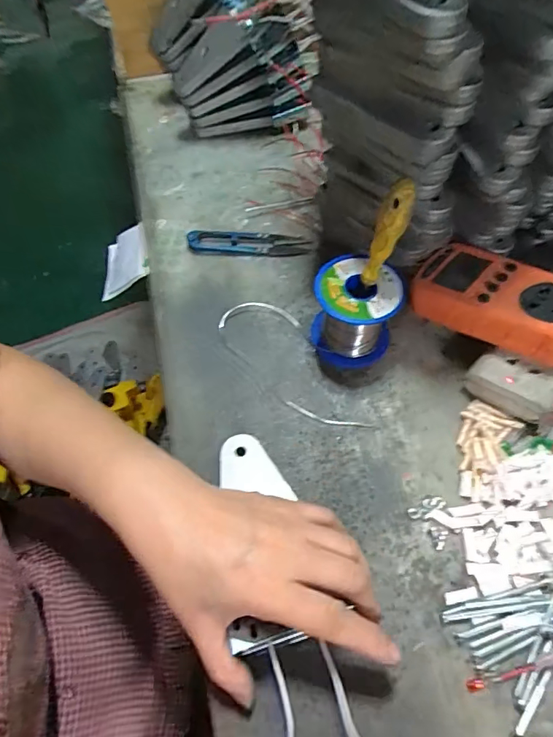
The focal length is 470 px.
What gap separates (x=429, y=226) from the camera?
0.35 meters

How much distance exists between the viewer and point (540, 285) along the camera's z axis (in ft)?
1.15

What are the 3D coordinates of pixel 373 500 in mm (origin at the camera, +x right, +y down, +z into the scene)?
(68, 92, 331)

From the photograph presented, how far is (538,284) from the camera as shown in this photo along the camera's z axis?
353mm

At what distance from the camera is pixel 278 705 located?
267 millimetres

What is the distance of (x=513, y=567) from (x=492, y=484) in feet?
0.17

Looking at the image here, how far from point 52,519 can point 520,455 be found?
406 mm

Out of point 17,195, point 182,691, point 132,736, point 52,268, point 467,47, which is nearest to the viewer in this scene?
point 467,47

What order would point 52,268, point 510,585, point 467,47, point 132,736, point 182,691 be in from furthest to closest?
1. point 52,268
2. point 182,691
3. point 132,736
4. point 510,585
5. point 467,47

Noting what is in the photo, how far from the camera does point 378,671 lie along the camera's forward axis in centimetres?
27.8

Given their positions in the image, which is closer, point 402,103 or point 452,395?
point 402,103

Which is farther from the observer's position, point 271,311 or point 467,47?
point 271,311

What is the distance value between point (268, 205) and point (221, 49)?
157mm

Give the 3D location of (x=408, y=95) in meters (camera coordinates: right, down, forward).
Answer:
(0.081, -0.168, 0.292)

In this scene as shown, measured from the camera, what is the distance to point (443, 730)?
0.27 meters

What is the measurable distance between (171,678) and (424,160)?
0.47 metres

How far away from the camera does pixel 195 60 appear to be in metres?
0.49

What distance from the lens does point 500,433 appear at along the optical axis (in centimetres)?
34.9

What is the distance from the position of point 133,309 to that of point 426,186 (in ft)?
3.61

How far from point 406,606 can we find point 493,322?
0.20m

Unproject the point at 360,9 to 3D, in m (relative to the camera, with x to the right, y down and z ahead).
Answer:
(0.048, -0.205, 0.270)

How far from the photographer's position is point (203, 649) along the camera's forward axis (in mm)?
259
